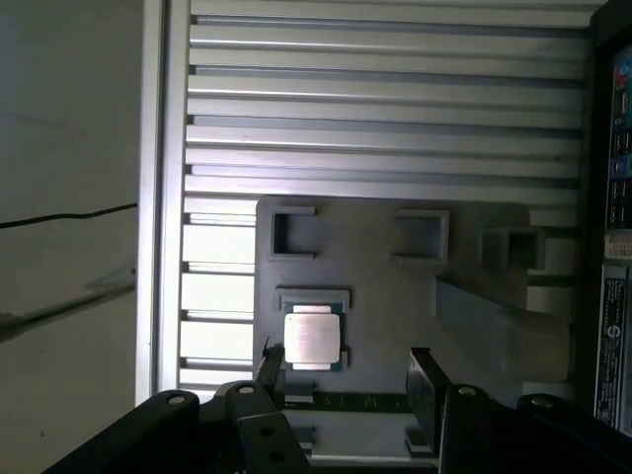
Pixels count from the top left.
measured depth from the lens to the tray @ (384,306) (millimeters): 310
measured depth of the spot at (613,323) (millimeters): 293
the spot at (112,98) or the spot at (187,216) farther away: spot at (112,98)
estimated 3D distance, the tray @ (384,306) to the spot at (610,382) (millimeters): 180
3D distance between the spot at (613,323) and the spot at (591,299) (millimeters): 22
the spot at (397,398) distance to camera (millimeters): 309
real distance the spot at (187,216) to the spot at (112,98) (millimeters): 1041
